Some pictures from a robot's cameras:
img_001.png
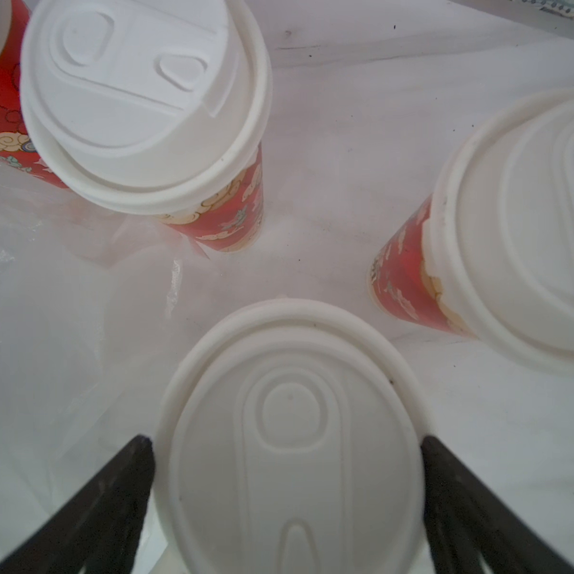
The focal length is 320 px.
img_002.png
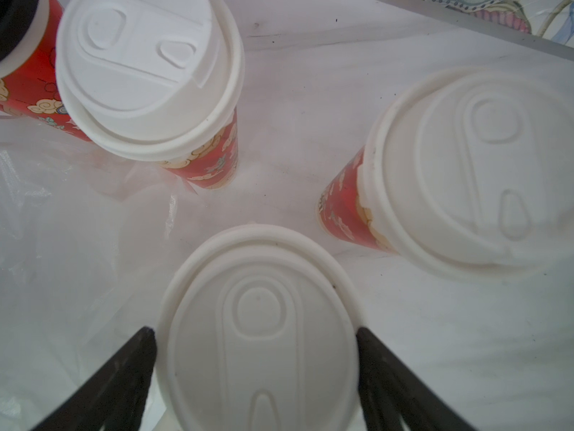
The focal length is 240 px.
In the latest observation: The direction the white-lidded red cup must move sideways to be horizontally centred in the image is left.
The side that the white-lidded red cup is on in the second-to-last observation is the right.
